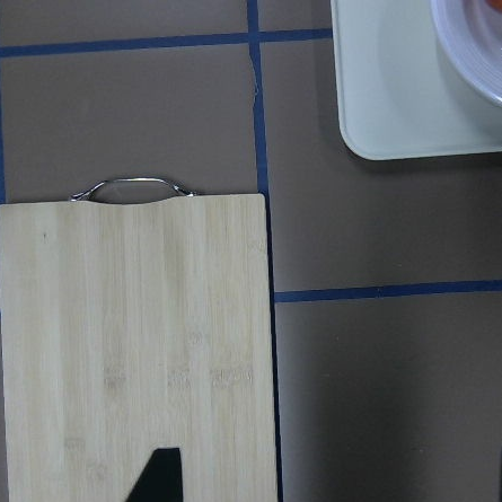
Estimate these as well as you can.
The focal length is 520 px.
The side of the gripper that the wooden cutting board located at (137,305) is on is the left.
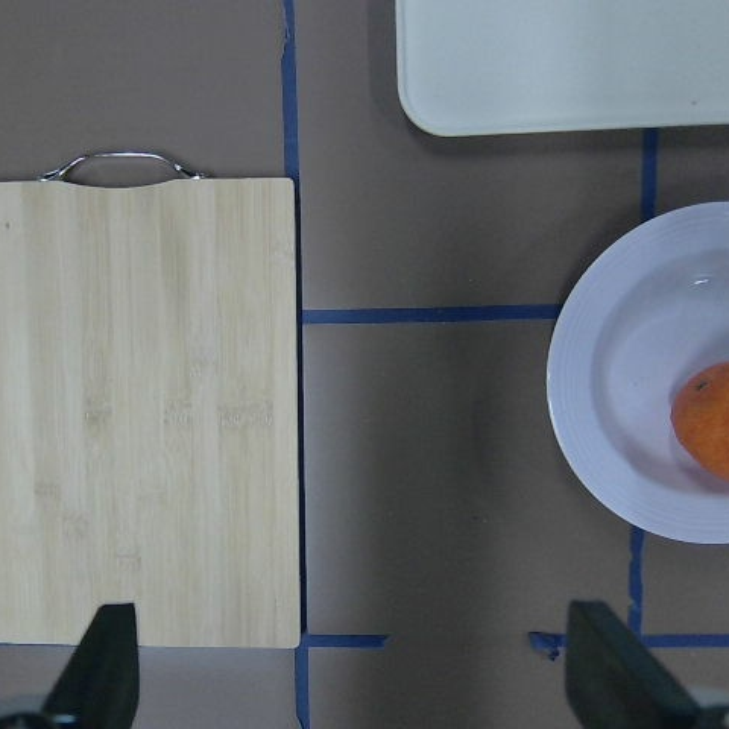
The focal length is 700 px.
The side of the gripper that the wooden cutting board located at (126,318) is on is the left.
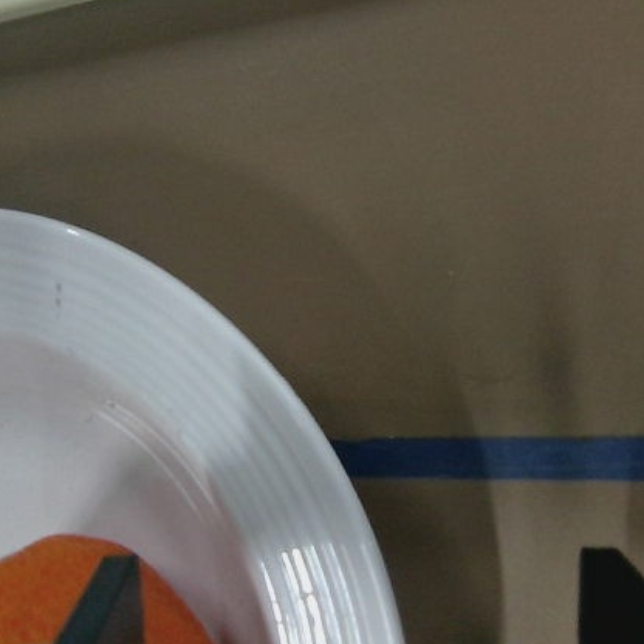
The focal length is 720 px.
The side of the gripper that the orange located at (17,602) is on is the left.
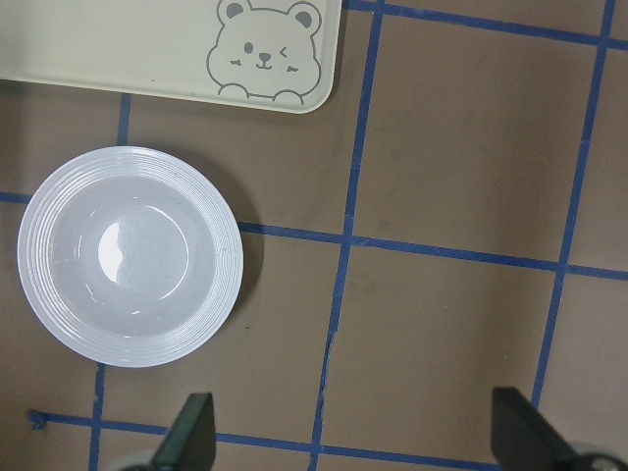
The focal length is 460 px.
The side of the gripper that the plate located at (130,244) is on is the left.
